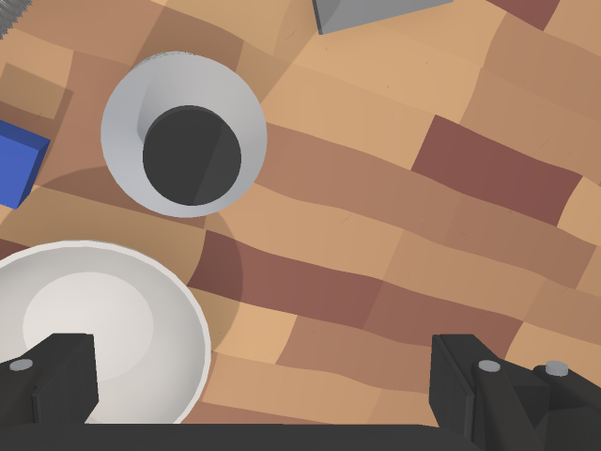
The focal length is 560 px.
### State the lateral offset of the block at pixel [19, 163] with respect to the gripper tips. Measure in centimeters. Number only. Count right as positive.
-11.5

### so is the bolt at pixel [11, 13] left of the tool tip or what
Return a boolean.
True

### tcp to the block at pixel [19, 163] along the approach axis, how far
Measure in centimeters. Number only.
10.8

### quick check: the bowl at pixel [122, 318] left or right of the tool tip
left

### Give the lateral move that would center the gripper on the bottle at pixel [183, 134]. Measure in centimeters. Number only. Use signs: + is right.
-2.5

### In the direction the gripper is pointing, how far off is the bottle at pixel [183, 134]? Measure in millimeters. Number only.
32

